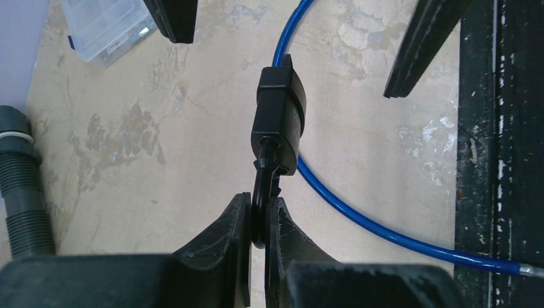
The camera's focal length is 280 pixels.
3D distance between the surface at <331, 120> and the surface at <131, 106>: 0.311m
viewer distance to the surface at <435, 183>: 0.288m
nearest to cam (the surface at <50, 20>|the surface at <509, 23>): the surface at <509, 23>
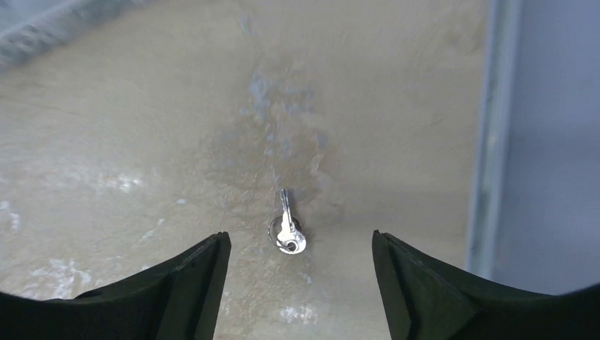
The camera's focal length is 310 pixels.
3D distance between the surface at <311, 132> and the surface at <345, 151>: 0.027m
viewer distance to the surface at <308, 222>: 0.208m
nearest to cam (the surface at <15, 64>|the surface at <393, 282>): the surface at <393, 282>
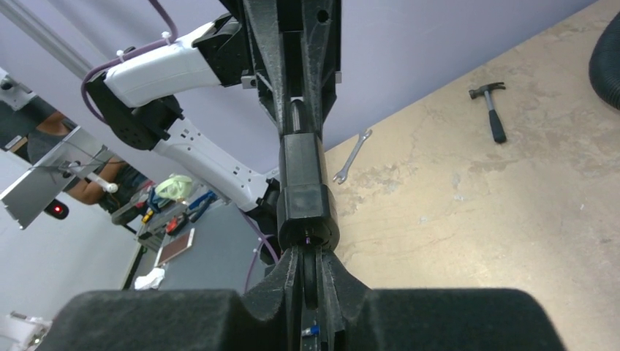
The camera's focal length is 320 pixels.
3D distance between the surface at <280, 63> and the surface at <373, 115>: 0.662m
viewer distance to the surface at <373, 115>: 0.822m
nearest to cam (the surface at <124, 32>|the surface at <74, 160>): the surface at <124, 32>
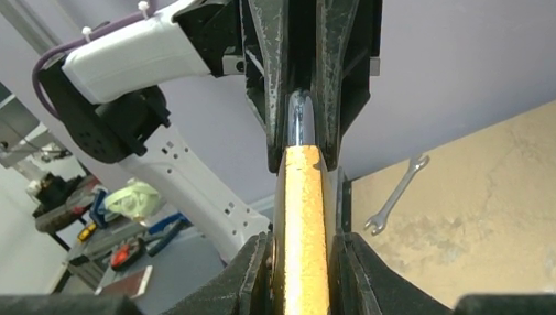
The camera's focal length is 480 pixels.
3D distance between the surface at <270, 98> and the surface at <462, 289>: 0.505m
viewer distance to the surface at <434, 12>: 0.705m
nearest to cam (the surface at <462, 289>|the surface at <50, 260>): the surface at <462, 289>
